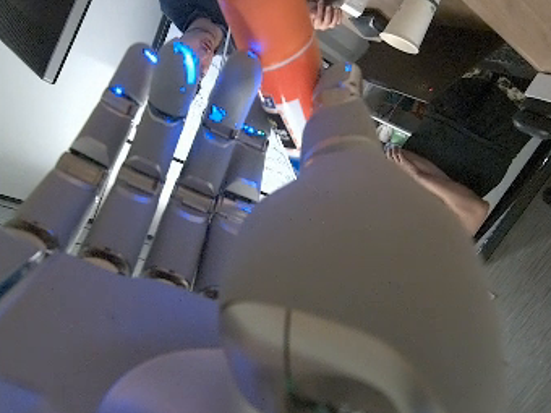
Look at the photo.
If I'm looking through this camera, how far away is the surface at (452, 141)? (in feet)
5.2 ft.
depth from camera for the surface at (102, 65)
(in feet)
6.4 ft.
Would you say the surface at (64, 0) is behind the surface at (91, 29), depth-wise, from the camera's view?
No.
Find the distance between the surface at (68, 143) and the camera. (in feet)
6.7 ft.
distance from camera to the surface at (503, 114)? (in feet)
5.0 ft.
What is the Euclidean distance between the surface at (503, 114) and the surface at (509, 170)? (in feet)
2.3 ft.
